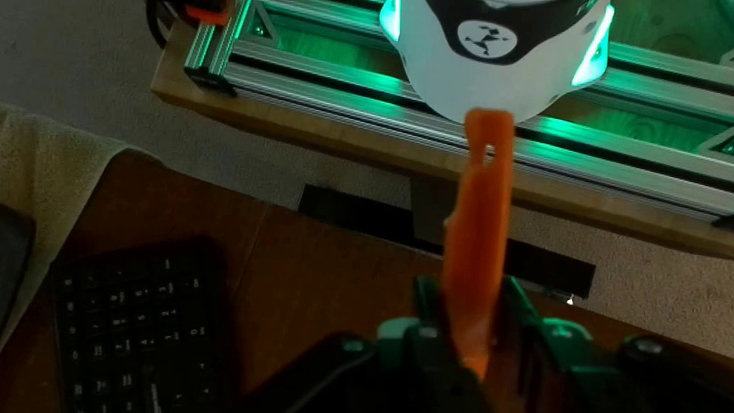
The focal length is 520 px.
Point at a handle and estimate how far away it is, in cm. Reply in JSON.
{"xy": [481, 211], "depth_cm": 15.1}
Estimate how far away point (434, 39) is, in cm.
34.4
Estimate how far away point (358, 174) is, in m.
1.195
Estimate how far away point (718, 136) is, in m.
0.411
